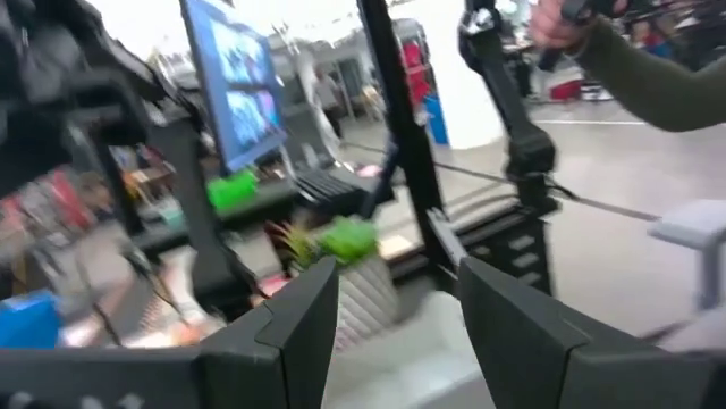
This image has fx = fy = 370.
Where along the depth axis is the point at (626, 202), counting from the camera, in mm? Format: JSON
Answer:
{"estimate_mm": 2377}
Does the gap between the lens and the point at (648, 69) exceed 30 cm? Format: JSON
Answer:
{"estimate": true}
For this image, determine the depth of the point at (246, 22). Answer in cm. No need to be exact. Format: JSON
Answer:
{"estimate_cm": 112}
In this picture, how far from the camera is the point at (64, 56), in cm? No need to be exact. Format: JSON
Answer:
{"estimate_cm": 32}
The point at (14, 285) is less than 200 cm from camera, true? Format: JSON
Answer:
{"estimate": false}
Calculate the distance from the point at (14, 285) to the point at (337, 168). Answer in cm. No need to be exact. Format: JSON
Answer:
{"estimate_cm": 343}
